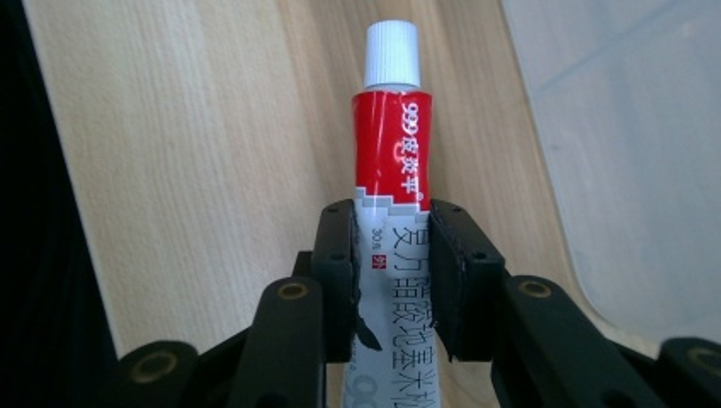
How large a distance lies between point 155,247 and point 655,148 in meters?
0.180

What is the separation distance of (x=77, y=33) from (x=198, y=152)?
0.195 ft

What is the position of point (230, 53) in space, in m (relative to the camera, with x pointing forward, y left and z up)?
(0.129, 0.045, 0.053)

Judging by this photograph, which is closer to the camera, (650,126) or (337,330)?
(337,330)

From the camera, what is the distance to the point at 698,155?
0.431 ft

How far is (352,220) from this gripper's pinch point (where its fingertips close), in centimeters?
2.2

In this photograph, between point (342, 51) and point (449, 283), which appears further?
point (342, 51)

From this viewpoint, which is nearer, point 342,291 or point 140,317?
point 342,291

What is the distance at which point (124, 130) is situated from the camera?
128mm

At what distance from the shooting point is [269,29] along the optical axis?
0.425 feet

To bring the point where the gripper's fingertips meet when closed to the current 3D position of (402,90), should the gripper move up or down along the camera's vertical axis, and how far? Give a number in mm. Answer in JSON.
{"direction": "up", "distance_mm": 34}

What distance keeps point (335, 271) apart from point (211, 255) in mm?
72

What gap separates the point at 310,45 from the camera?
0.130 meters

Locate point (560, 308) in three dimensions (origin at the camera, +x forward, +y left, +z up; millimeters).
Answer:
(63, -34, -18)

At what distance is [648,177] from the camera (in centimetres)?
13.1

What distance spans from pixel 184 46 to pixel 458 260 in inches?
4.67

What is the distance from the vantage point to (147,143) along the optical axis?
0.128 metres

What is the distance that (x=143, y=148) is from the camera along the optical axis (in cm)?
12.8

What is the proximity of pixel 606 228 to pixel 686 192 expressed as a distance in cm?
3.2

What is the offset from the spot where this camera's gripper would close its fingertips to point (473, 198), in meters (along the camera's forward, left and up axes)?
(0.018, -0.031, 0.009)

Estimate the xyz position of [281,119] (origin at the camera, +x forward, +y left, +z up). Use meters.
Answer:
(0.129, 0.027, 0.030)

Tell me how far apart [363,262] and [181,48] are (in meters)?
0.101

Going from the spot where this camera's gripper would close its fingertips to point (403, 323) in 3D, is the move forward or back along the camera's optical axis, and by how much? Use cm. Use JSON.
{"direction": "back", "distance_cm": 2.2}

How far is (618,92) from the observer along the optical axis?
131mm

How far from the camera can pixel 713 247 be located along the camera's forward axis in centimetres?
13.1
